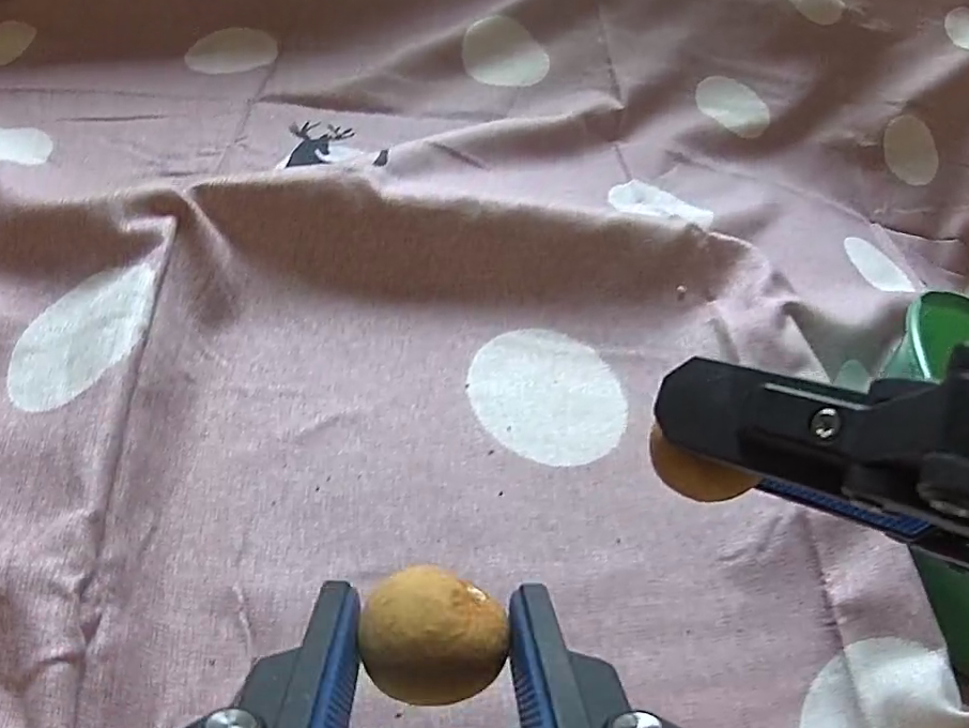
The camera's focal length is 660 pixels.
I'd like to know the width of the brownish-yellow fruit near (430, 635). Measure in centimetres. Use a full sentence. Side to side, the width of the brownish-yellow fruit near (430, 635) is about 3 centimeters.
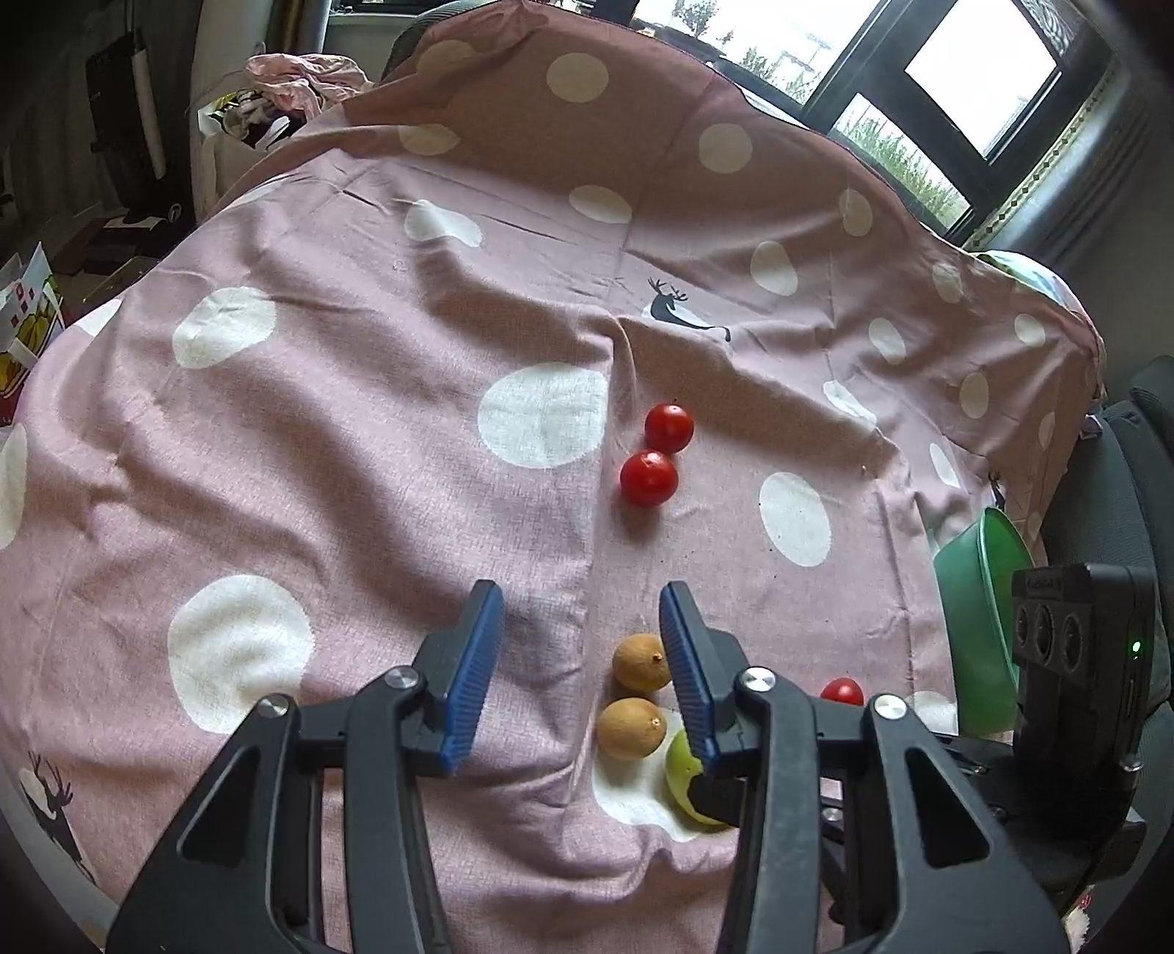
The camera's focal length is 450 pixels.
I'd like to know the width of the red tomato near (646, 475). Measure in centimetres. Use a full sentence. Side to side, the width of the red tomato near (646, 475) is about 3 centimeters.
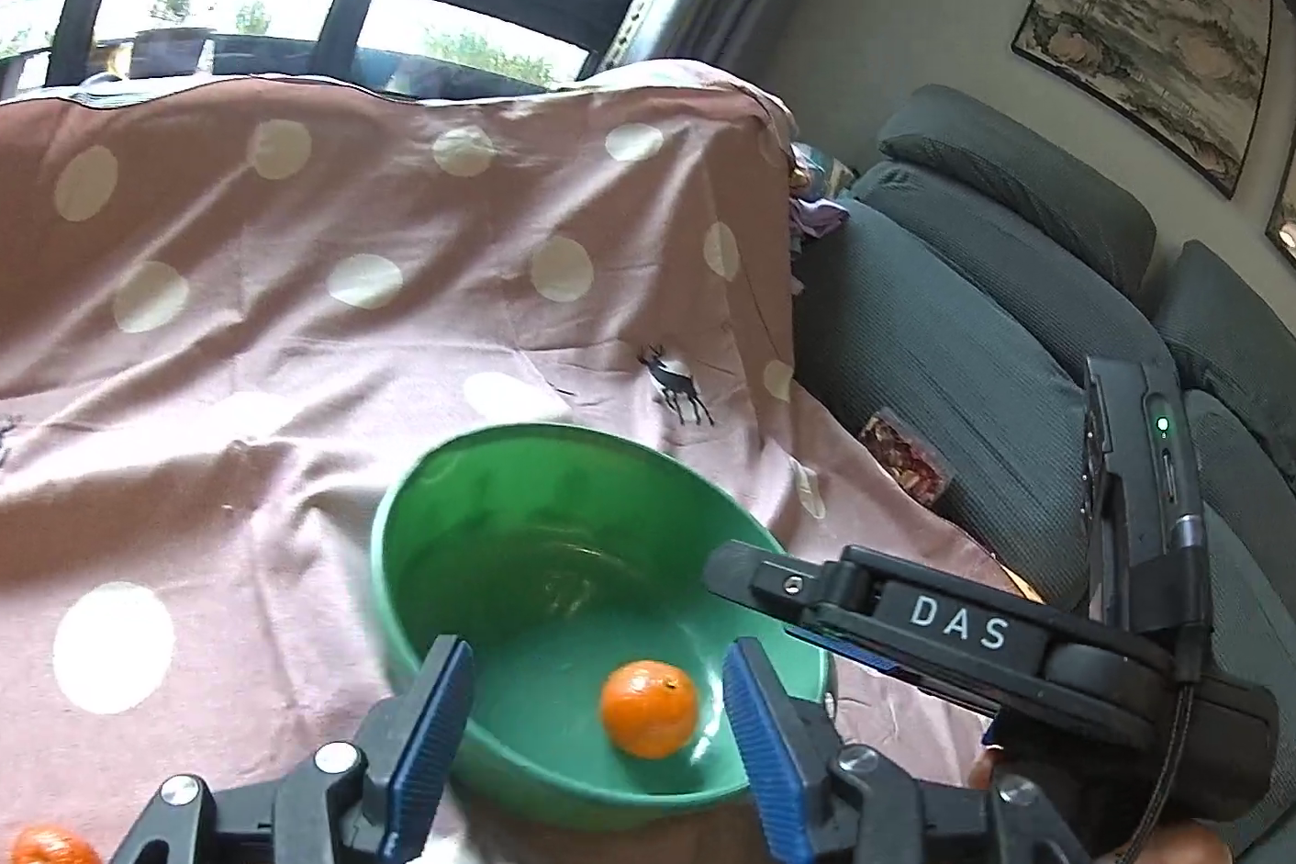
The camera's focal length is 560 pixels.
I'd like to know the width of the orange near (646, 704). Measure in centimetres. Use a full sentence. Side to side, the width of the orange near (646, 704) is about 4 centimeters.
